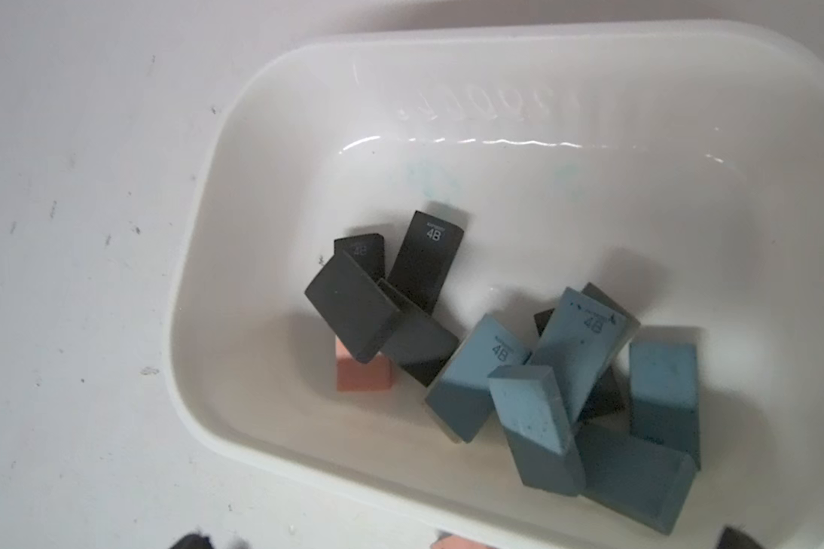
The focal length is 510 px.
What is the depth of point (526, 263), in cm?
23.3
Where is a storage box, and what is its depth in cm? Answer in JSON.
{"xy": [218, 262], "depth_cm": 22.9}
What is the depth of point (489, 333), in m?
0.21
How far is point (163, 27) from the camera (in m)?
0.35
